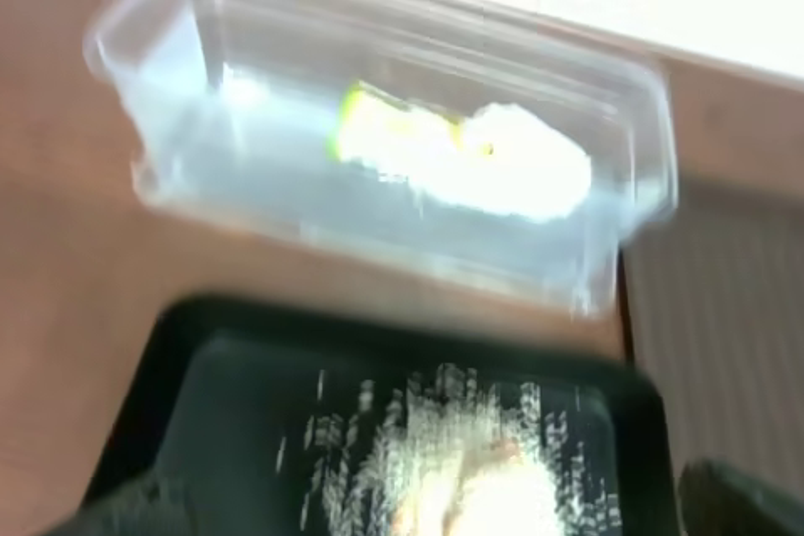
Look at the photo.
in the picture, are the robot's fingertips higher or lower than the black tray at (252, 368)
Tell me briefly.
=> The robot's fingertips are lower in the picture.
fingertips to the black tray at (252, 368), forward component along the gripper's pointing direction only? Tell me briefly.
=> The black tray is 0.184 m ahead.
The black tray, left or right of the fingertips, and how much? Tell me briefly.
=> I'd say 0.101 m to the left.
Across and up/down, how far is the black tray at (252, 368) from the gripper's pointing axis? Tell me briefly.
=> Move 0.101 m to the left and 0.097 m down.
